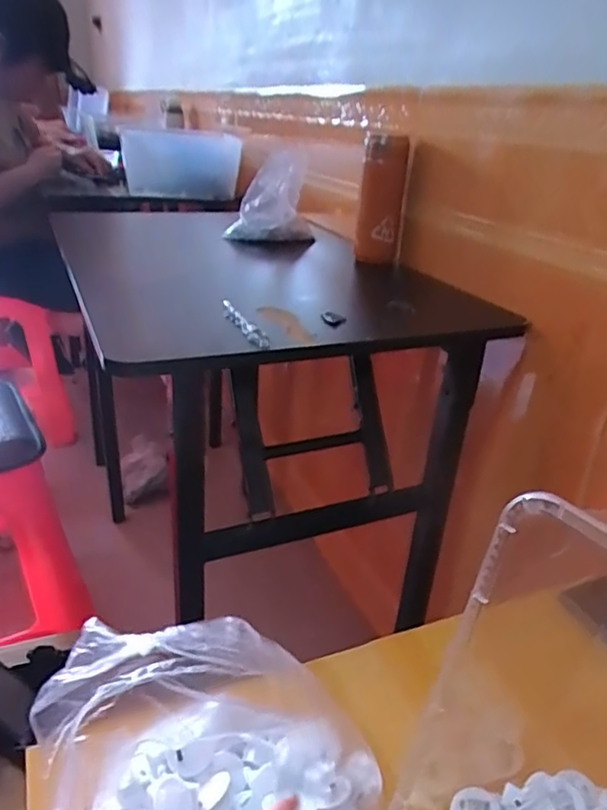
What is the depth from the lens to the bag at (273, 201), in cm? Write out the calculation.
Edge pixels: (281, 150), (281, 242)
Real size parallel to the image plane ≈ 16.3 cm
Size in pixels = 242 − 150 = 92 px
Focal length ≈ 590 px
Distance from the camera = focal length × real size / size in pixels = 590 × 16.3 / 92 = 104.5 cm
